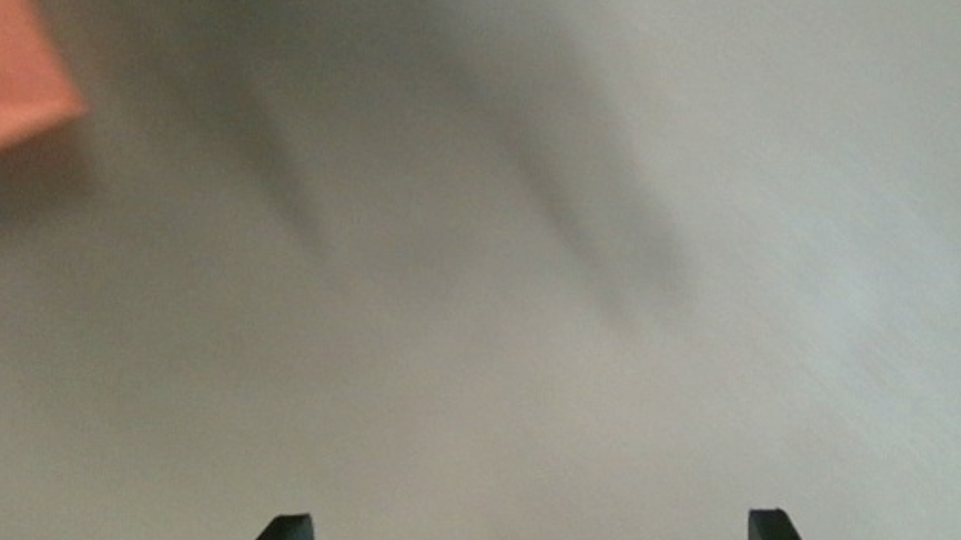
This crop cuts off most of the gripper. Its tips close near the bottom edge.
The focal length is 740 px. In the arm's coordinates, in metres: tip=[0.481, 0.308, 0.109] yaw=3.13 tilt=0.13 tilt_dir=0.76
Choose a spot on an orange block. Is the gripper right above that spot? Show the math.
Orange block: pixel (21, 94)
Going straight down, the gripper lands at: (577, 353)
Error right in the image ≈ -0.182 m
Error up in the image ≈ 0.096 m
Image right, in the arm's axes = (cos(yaw), sin(yaw)) = (cos(3.13), sin(3.13)) = (-1.000, 0.012)
Image up, in the arm's axes = (-sin(yaw), cos(yaw)) = (-0.012, -1.000)
Move = error right · image right + error up · image up = -0.182 · (-1.000, 0.012) + 0.096 · (-0.012, -1.000) = (0.181, -0.098) m
Goal = tip + move = (0.481, 0.308) + (0.181, -0.098) = (0.662, 0.210) m
Distance to move = √(0.181² + (-0.098)²) = 0.206 m
Lined up (within 0.02 m)? 0.206 ≥ 0.02, so no
